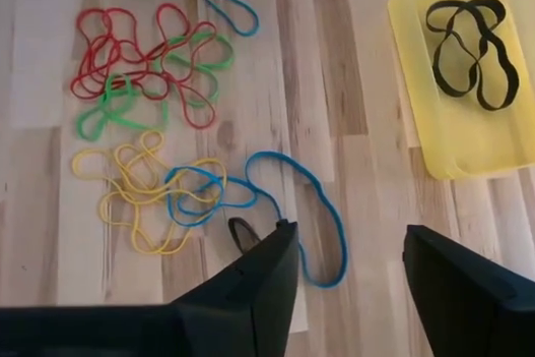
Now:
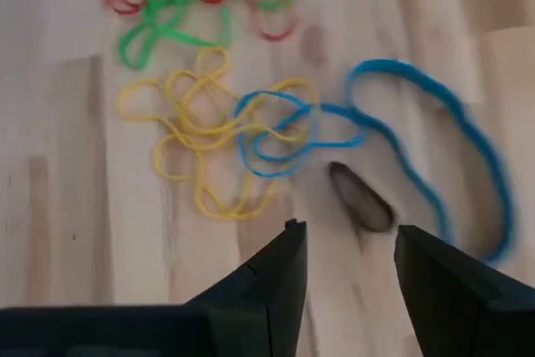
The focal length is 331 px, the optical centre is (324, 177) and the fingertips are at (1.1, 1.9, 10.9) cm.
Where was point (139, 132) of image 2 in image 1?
[89, 188]
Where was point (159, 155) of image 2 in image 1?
[105, 206]
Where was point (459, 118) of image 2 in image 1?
[318, 191]
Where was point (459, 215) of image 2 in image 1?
[314, 256]
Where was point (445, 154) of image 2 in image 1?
[307, 215]
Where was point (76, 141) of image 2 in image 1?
[33, 192]
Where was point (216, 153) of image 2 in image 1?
[150, 206]
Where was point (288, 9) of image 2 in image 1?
[210, 108]
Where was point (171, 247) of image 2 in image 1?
[108, 275]
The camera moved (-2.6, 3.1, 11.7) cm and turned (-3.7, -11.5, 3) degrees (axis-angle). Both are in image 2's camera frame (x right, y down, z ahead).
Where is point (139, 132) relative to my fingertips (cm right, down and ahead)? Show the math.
Match in image 1: (89, 188)
Lens distortion: small
Corrected for the turn = (89, 188) rotated by (3.7, 11.5, -3) degrees = (178, 176)
Disparity in y = 176 - 132 = 44 px
Pixels from centre = 176 - 177 = -1 px
Depth = (focal length × move down - pixels from centre × move ahead) / disparity = (331 × 3.1 - (-1) × 11.7) / 44 = (1026.1 - (-11.7)) / 44 = 1037.8 / 44 = 23.6 cm
Right of the camera = (x - centre x) × depth / focal length = (139 - 324) × 23.6 / 331 = -13.2 cm
Down from the camera = (y - centre y) × depth / focal length = (132 - 177) × 23.6 / 331 = -3.2 cm
Offset = (right, down, depth) - fingertips = (-13.2, -3.2, 23.6) - (1.1, 1.9, 10.9) = (-14.3, -5.1, 12.7) cm
Between the fingers? no
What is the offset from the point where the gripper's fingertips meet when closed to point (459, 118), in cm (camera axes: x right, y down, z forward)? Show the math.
Match in image 1: (318, 191)
Lens distortion: small
Corrected for the turn = (318, 191) rotated by (3.7, 11.5, -3) degrees = (385, 168)
Disparity in x = 385 - 459 = -74 px
Pixels from centre = 385 - 324 = 61 px
Depth = (focal length × move right - pixels from centre × move ahead) / disparity = (331 × (-2.6) - 61 × 11.7) / (-74) = (-860.6 - 713.7) / (-74) = -1574.3 / (-74) = 21.3 cm
Right of the camera = (x - centre x) × depth / focal length = (459 - 324) × 21.3 / 331 = 8.7 cm
Down from the camera = (y - centre y) × depth / focal length = (118 - 177) × 21.3 / 331 = -3.8 cm
Offset = (right, down, depth) - fingertips = (8.7, -3.8, 21.3) - (1.1, 1.9, 10.9) = (7.6, -5.7, 10.4) cm
Between the fingers? no
